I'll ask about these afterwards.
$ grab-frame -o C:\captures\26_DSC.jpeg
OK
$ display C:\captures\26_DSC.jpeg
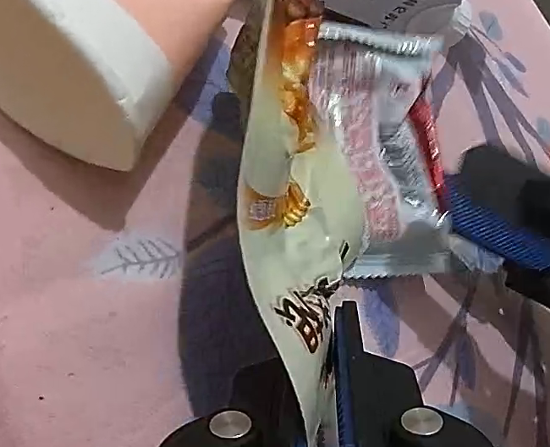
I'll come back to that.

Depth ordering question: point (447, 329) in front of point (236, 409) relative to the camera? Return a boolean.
False
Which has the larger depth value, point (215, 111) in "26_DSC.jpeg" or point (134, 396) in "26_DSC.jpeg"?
point (215, 111) in "26_DSC.jpeg"
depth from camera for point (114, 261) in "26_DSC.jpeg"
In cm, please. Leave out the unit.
12.2
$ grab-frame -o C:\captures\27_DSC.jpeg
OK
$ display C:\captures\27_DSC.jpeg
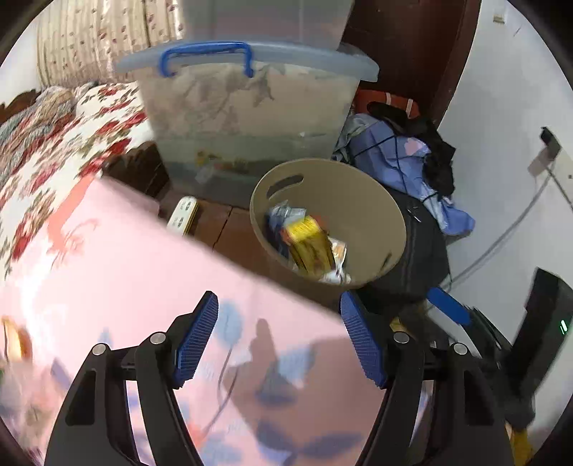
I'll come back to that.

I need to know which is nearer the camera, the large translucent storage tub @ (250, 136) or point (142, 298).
point (142, 298)
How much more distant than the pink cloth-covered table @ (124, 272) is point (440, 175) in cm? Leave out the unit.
38.3
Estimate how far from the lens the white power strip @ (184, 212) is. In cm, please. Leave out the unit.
48.9
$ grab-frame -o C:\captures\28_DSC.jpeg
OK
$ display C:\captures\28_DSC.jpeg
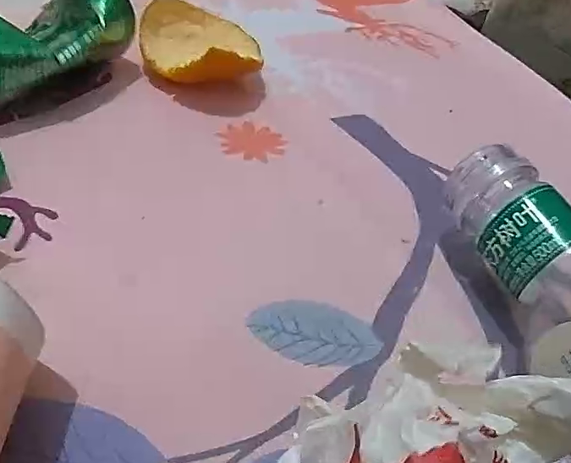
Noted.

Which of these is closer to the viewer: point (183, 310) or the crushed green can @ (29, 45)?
point (183, 310)
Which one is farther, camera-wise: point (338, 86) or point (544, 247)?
point (338, 86)
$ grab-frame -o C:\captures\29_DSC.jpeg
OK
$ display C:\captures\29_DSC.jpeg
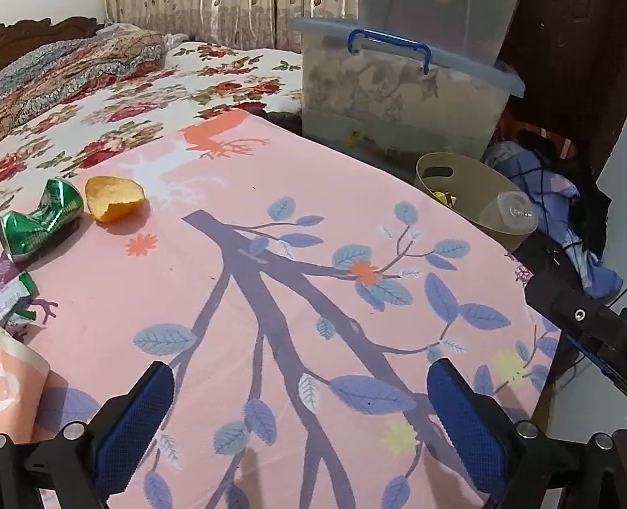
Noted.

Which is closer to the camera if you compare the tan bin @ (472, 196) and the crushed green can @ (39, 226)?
crushed green can
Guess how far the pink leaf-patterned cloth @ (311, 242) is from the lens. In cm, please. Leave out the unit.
29.2
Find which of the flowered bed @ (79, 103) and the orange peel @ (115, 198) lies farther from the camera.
flowered bed
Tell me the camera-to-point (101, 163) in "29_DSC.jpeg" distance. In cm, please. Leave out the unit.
41.0
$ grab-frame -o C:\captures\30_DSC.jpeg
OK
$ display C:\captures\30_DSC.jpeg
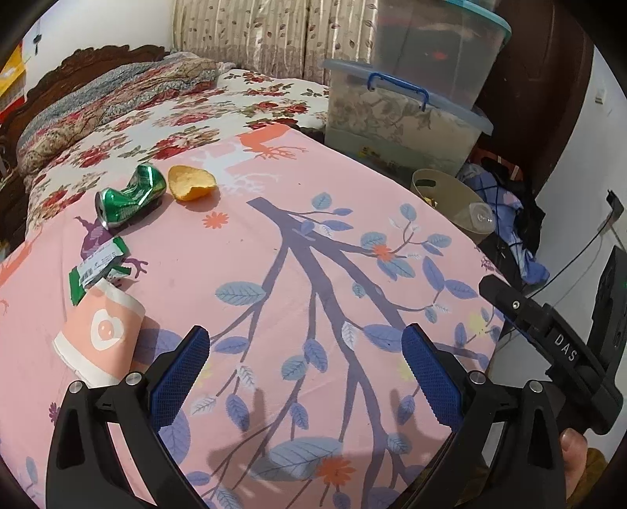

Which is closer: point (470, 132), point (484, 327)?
point (484, 327)
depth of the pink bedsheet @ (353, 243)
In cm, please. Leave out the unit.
28.5
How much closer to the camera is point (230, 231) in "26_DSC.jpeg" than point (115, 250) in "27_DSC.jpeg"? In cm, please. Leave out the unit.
5.9
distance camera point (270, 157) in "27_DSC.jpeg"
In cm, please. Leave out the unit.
38.6
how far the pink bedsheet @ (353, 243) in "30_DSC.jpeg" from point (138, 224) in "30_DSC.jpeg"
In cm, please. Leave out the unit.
28.2
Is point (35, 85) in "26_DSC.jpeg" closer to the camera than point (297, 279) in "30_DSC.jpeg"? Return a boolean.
True
